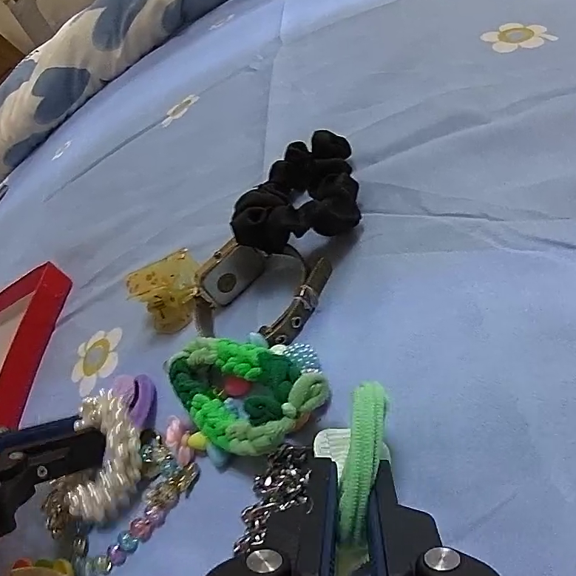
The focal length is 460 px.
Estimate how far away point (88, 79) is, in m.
0.671
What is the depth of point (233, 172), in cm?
27.5
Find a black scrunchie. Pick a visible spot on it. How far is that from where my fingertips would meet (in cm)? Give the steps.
Where the fingertips would meet: at (350, 480), depth ≈ 12.9 cm
Black scrunchie: at (263, 222), depth ≈ 18.5 cm
Ahead = object depth − fingertip depth = 18.5 − 12.9 = 5.6 cm
Right of the fingertips ≈ -3.6 cm
Down from the fingertips ≈ -9.3 cm
Straight-line distance = √(ahead² + right² + down²) = √(5.6² + (-3.6)² + (-9.3)²) = 11.4 cm
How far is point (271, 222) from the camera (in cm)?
18.4
